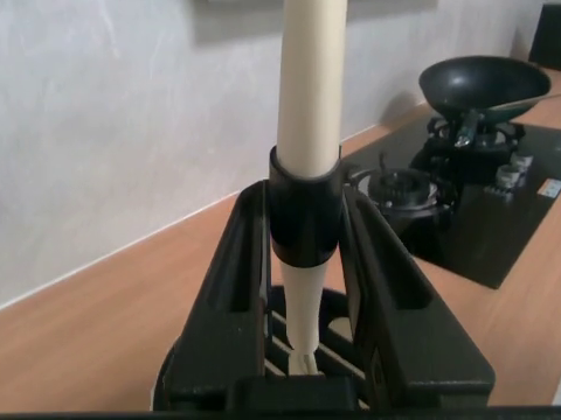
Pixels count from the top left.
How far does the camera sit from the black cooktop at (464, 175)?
About 0.686 m.
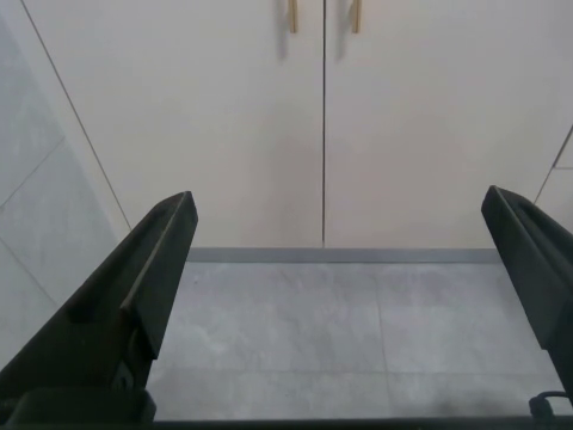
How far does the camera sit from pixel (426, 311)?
About 0.807 m.
